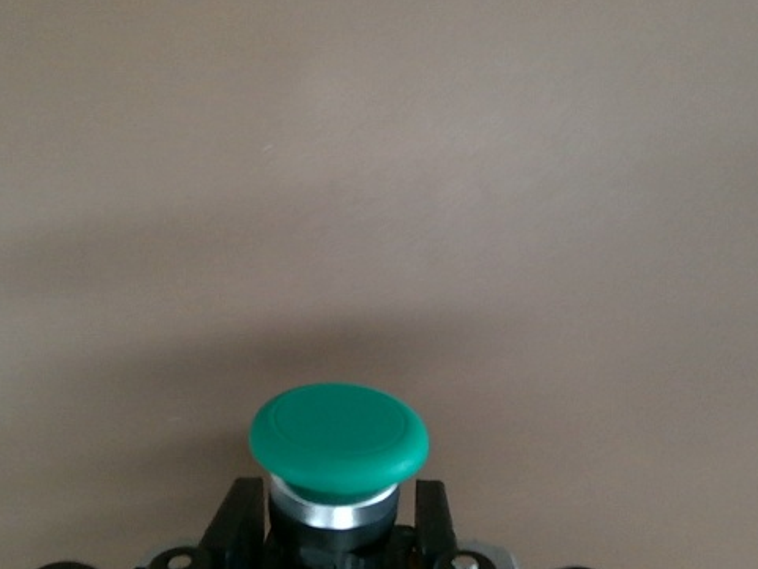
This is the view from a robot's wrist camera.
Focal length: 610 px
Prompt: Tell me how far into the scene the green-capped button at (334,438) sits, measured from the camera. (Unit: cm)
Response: 12.9 centimeters.

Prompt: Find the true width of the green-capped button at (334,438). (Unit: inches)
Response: 1.5 inches.

